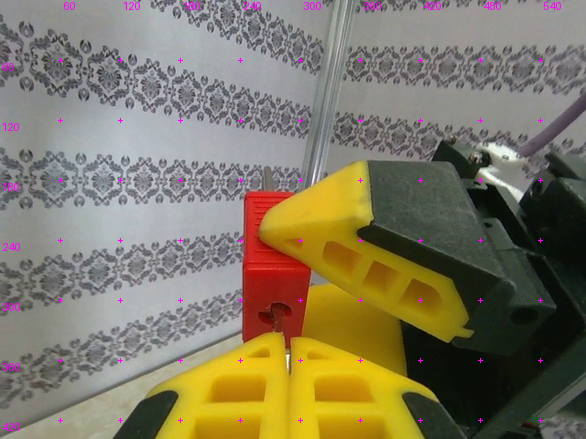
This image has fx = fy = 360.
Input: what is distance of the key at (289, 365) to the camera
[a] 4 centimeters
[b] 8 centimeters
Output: b
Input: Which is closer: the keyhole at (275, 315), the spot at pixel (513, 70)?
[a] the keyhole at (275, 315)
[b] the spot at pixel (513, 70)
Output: a
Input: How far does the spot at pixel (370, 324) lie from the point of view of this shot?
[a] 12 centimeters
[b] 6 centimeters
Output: a
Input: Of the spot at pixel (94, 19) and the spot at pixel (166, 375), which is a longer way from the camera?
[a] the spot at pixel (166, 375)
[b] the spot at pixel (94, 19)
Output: a
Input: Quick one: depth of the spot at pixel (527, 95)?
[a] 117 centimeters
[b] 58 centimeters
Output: b
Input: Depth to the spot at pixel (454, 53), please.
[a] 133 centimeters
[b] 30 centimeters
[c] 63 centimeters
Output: c
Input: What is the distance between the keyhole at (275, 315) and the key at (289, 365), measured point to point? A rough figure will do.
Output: 4 centimeters
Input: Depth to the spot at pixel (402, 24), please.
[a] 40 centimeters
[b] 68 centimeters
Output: b
